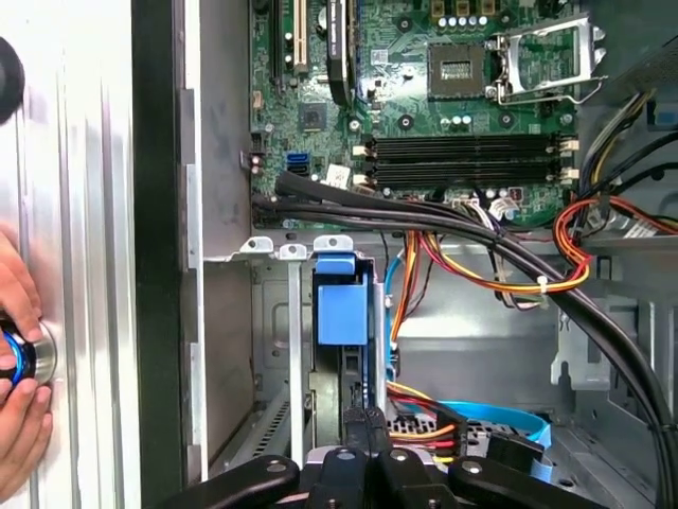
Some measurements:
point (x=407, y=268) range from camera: 263 mm
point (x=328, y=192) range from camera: 254 mm
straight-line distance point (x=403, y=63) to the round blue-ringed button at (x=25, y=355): 384 mm
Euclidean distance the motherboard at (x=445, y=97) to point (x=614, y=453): 268 mm
